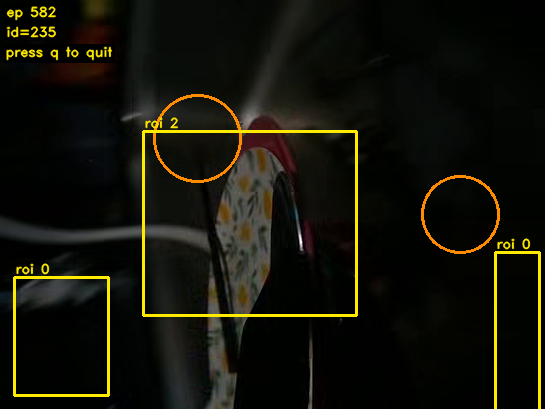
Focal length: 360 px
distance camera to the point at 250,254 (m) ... 0.191
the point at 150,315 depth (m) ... 0.377
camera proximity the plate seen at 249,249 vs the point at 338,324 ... point at 338,324
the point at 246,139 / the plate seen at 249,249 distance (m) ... 0.059
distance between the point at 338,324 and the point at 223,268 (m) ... 0.161
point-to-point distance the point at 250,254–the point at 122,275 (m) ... 0.266
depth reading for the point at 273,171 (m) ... 0.155
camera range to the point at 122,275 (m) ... 0.399
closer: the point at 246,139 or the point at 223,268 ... point at 246,139
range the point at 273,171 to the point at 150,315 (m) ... 0.291
